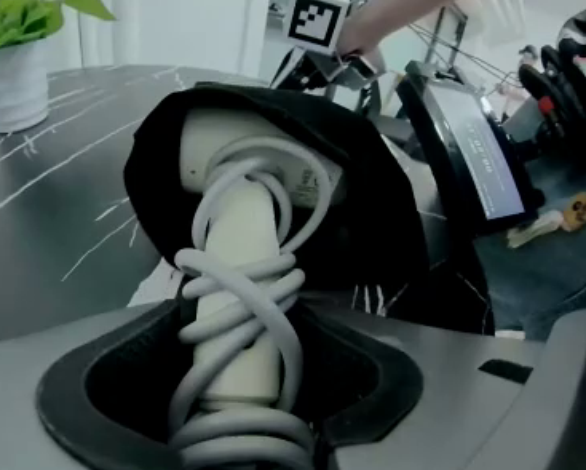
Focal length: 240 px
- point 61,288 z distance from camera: 3 in
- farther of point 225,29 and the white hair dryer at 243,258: Point 225,29
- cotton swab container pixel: No cotton swab container in this image
